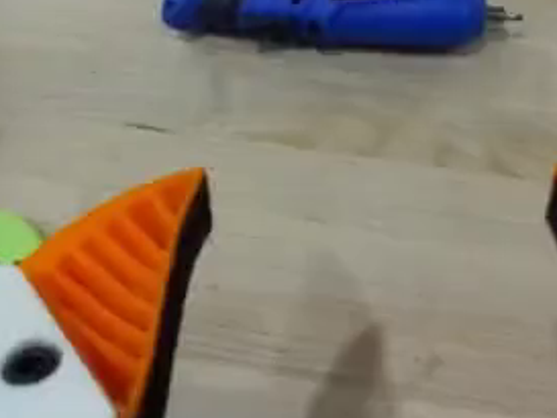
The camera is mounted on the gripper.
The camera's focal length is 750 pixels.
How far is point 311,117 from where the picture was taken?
~17.7 inches.
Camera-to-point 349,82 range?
~17.7 inches.
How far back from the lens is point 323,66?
~17.7 inches.
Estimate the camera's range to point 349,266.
~17.4 inches.
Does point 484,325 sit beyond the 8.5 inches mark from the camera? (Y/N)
Y.
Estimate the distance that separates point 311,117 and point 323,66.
~1.3 inches.
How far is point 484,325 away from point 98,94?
~10.5 inches.
